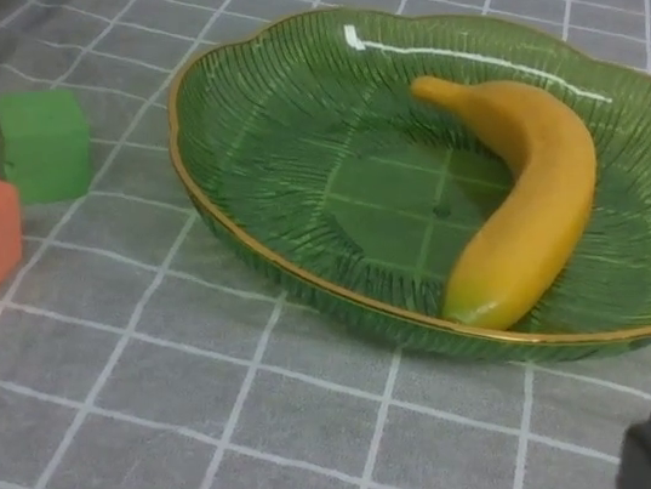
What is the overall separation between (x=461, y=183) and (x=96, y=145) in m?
0.170

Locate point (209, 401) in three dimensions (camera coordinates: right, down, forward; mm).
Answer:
(-40, 54, 380)

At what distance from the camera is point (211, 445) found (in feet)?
1.197

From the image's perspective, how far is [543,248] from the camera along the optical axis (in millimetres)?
428

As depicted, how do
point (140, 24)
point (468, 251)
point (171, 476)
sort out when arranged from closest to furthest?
point (171, 476)
point (468, 251)
point (140, 24)

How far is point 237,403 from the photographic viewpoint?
1.254 ft

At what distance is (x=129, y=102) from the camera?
20.84 inches

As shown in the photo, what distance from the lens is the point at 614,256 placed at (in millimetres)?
481

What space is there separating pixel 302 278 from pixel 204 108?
0.139 m

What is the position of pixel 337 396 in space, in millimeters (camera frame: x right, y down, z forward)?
(4, 54, 392)

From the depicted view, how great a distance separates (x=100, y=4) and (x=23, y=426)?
1.047 feet

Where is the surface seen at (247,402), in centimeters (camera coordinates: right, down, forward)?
(-2.7, 5.5, 38.3)

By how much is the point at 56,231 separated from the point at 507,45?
24.8 centimetres

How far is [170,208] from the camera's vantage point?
467 millimetres

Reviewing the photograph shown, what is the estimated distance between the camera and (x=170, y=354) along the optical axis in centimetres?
39.7

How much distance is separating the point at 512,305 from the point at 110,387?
150mm

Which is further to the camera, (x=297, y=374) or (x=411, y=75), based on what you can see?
(x=411, y=75)

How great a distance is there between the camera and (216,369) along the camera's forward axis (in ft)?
1.290

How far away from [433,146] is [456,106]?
0.073ft

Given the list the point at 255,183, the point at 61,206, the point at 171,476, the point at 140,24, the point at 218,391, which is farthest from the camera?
the point at 140,24

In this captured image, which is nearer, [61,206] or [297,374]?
[297,374]

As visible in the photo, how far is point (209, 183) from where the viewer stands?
1.536 ft

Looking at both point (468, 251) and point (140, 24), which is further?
point (140, 24)
